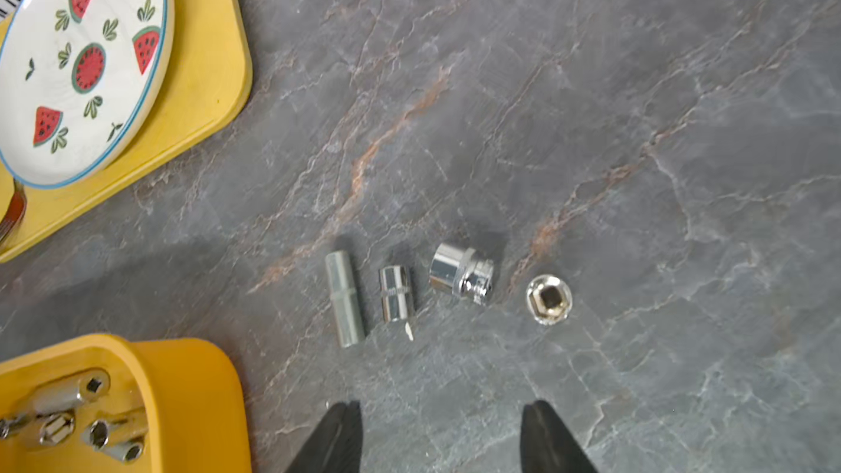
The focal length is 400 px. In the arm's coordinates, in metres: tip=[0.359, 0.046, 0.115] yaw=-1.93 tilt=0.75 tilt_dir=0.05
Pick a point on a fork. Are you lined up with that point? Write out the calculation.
Fork: pixel (5, 224)
Spot straight below the gripper: (516, 354)
Gap right in the image ≈ -0.431 m
Gap up in the image ≈ 0.076 m
Image right, in the arm's axes = (cos(yaw), sin(yaw)) = (cos(-1.93), sin(-1.93)) = (-0.352, -0.936)
Image up, in the arm's axes = (-sin(yaw), cos(yaw)) = (0.936, -0.352)
Move = gap right × image right + gap up × image up = -0.431 × (-0.352, -0.936) + 0.076 × (0.936, -0.352) = (0.223, 0.377) m
Target = tip + move = (0.359, 0.046) + (0.223, 0.377) = (0.582, 0.423) m
Length of the move = √(0.223² + 0.377²) = 0.438 m
Lined up (within 0.02 m)? 0.438 ≥ 0.02, so no
